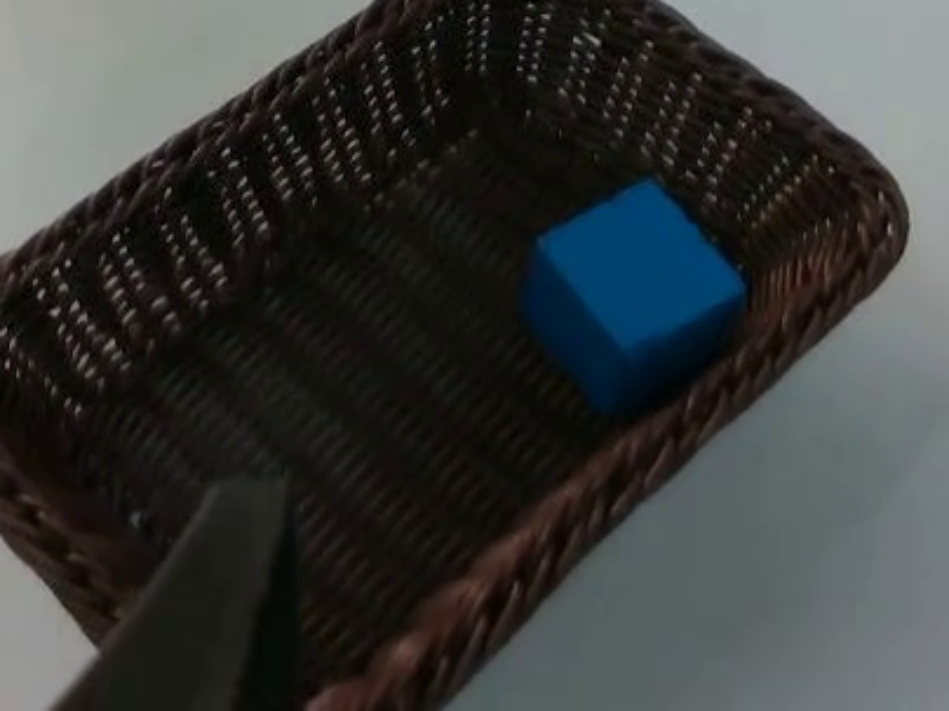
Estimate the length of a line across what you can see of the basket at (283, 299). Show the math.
Actual size ≈ 18.9 cm
Opposite edges: (210, 115), (608, 530)
Apparent size = √((608 − 210)² + (530 − 115)²) = 575 px
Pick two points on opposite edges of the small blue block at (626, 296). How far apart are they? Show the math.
Actual size ≈ 6.7 cm
Opposite edges: (555, 358), (701, 232)
Apparent size = √((701 − 555)² + (358 − 232)²) = 193 px
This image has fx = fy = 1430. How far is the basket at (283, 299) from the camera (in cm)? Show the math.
Distance from the camera = focal length × actual size ÷ apparent size = 1430 × 18.9 ÷ 575 = 47.0 cm
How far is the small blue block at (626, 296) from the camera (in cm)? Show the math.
Distance from the camera = focal length × actual size ÷ apparent size = 1430 × 6.7 ÷ 193 = 49.6 cm
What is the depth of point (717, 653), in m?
0.456
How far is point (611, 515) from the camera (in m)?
0.414
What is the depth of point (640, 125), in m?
0.540
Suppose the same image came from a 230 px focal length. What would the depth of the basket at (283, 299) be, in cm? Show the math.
Distance from the camera = focal length × actual size ÷ apparent size = 230 × 18.9 ÷ 575 = 7.6 cm
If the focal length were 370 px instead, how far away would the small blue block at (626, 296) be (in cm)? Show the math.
Distance from the camera = focal length × actual size ÷ apparent size = 370 × 6.7 ÷ 193 = 12.8 cm
